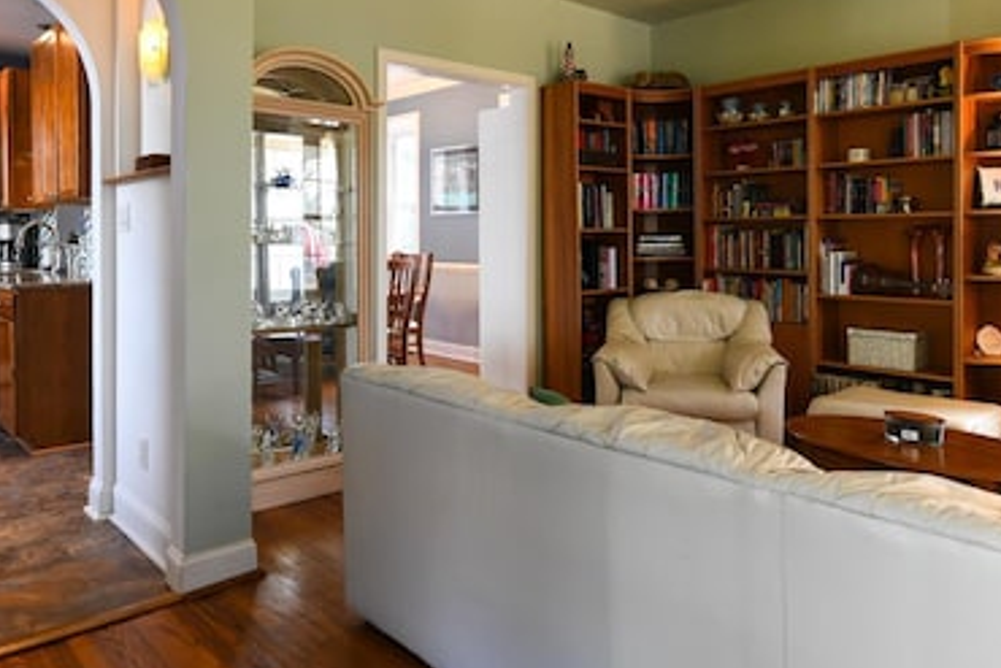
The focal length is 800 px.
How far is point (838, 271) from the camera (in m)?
4.609
